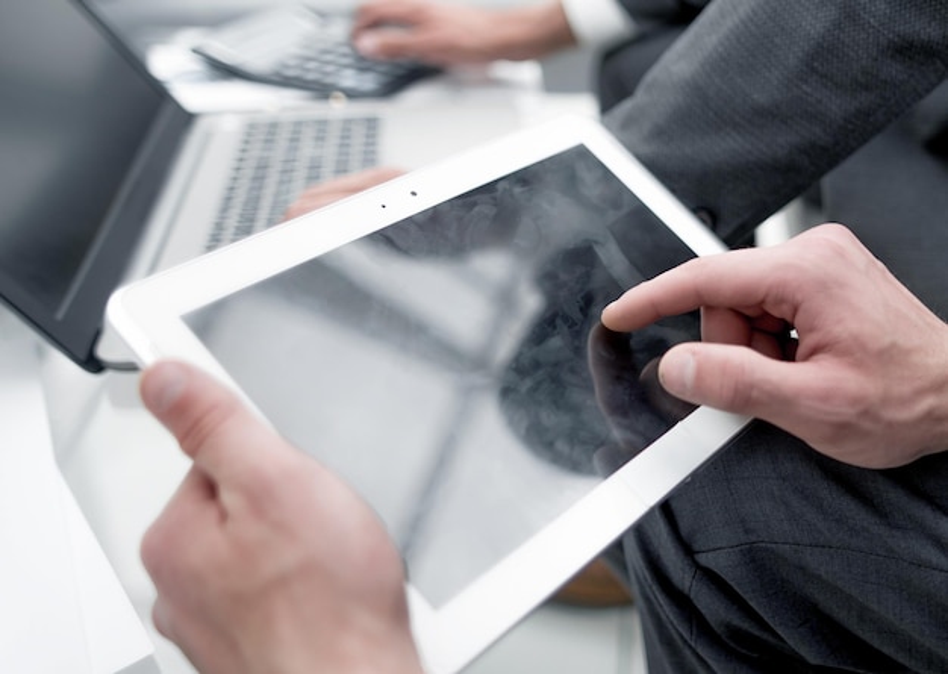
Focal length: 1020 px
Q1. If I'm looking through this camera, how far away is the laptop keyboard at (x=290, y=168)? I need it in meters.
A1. Approximately 0.679 m

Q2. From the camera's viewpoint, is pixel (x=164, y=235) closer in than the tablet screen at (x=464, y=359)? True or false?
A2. False

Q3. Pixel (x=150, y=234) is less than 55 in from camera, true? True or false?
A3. True

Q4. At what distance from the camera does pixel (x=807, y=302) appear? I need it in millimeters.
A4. Approximately 466 mm

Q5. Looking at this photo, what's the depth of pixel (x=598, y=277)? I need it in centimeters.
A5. Approximately 50.8 cm

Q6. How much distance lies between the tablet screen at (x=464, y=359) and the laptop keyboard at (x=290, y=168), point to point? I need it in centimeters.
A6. Approximately 27.5 cm

